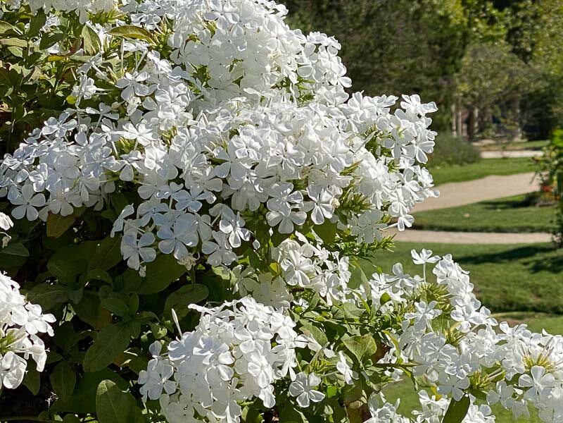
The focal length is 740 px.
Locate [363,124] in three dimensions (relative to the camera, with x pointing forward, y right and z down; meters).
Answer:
(1.55, 0.17, -0.18)

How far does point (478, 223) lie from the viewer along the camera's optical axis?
11.3 m

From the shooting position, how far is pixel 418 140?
1.57 metres

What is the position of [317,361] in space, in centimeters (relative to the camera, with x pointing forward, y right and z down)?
(142, 7, 29)

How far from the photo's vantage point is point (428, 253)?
1.81 metres

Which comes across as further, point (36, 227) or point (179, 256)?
point (36, 227)

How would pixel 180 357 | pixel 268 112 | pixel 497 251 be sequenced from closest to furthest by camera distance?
pixel 180 357 → pixel 268 112 → pixel 497 251

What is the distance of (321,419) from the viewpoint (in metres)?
1.52

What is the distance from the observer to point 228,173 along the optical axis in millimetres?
1270

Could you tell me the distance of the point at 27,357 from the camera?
112cm

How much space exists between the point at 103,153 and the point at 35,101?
1.83 feet

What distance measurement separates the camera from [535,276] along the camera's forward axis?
7574 mm

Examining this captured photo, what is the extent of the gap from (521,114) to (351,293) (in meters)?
29.7

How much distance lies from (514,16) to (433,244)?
20864 millimetres

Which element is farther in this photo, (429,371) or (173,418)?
(429,371)

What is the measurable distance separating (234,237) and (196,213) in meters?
0.08

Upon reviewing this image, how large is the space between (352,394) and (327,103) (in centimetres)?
67

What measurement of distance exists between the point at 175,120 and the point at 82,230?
0.40 metres

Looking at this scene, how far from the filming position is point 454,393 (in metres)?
1.38

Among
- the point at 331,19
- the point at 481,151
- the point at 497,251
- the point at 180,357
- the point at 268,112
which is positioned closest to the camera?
the point at 180,357

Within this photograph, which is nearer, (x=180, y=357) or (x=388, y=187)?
(x=180, y=357)

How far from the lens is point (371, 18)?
581 inches

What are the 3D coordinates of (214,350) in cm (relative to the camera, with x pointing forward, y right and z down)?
(112, -10, 21)
